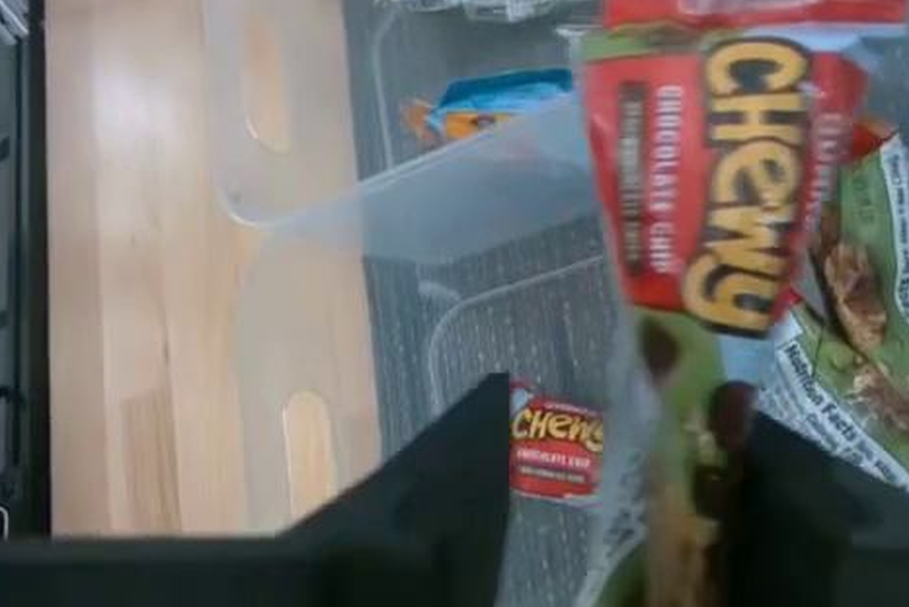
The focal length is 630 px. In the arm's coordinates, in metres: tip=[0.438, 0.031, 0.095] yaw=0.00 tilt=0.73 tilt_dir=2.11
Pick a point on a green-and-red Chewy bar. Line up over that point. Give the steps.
Green-and-red Chewy bar: at (699, 244)
Where the gripper would land: (701, 431)
Gap right in the picture ~ 0.025 m
Gap up in the picture ~ 0.015 m
Picture right, in the arm's axes = (cos(yaw), sin(yaw)) = (cos(0.00), sin(0.00)) = (1.000, 0.000)
Picture up, in the arm's axes = (-sin(yaw), cos(yaw)) = (0.000, 1.000)
Move = gap right * picture right + gap up * picture up = 0.025 * (1.000, 0.000) + 0.015 * (0.000, 1.000) = (0.025, 0.015) m
New position = tip + move = (0.438, 0.031) + (0.025, 0.015) = (0.463, 0.046) m
Length of the move = sqrt(0.025**2 + 0.015**2) = 0.029 m
Lined up before moving (within 0.02 m)? 0.029 >= 0.02, so no
